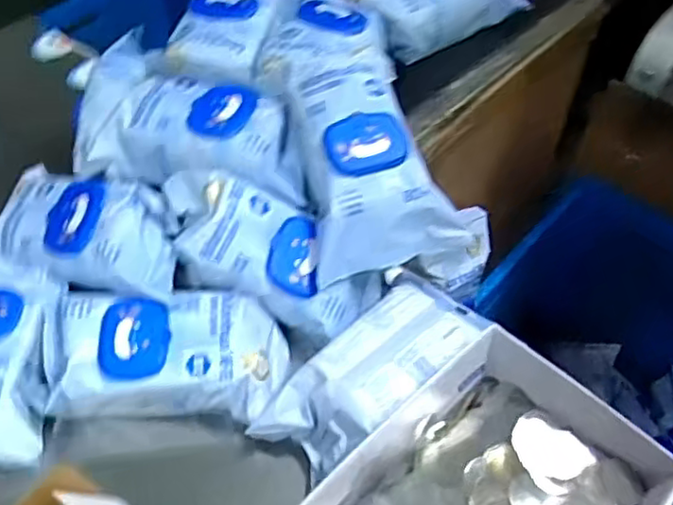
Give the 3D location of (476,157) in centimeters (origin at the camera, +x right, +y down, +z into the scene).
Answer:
(24.9, -16.9, 121.5)

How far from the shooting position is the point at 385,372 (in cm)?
64.2

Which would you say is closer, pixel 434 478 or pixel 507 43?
pixel 434 478

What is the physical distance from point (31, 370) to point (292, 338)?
26.5 centimetres

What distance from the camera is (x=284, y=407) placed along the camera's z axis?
0.65 metres

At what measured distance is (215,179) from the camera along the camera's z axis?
707mm

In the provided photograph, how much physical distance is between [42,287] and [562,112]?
1.01 m

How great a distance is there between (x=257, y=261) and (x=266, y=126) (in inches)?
6.27

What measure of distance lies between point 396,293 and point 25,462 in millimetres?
390

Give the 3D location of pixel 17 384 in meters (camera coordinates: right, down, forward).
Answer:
(-0.300, 0.124, 0.643)

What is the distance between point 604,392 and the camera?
165.8 centimetres

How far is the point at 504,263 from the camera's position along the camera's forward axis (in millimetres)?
1378

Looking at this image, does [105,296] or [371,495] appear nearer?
[371,495]

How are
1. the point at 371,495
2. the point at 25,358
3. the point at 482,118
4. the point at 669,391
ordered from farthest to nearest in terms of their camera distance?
the point at 669,391, the point at 482,118, the point at 25,358, the point at 371,495

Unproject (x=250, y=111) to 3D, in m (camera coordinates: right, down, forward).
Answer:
(-0.096, -0.157, 0.760)

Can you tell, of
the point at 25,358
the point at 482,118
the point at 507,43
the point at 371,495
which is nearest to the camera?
the point at 371,495

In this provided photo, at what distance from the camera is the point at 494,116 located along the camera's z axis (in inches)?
47.15

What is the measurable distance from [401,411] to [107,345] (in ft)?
0.93

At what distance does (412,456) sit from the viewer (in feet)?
2.01

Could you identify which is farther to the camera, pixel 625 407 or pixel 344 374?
pixel 625 407

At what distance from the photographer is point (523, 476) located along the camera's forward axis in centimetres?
61.6

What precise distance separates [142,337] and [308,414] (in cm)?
17.8

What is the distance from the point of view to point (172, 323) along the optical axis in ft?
2.21
